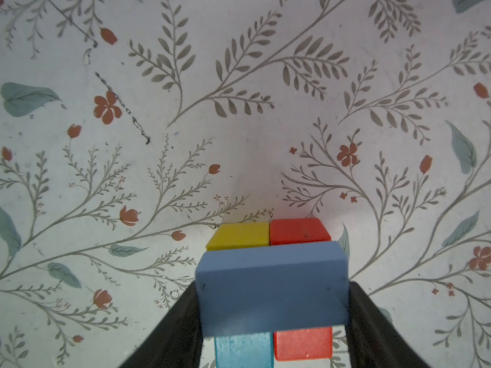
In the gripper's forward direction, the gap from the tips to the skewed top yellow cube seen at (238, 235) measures 2.4 cm.
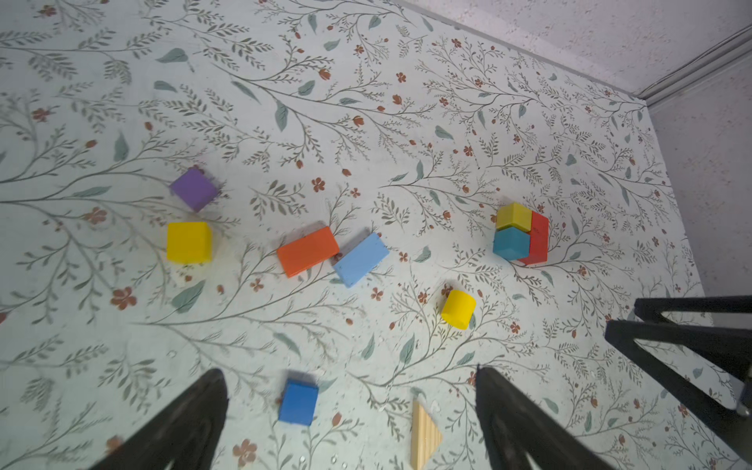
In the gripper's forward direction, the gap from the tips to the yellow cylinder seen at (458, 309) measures 16.3 cm.
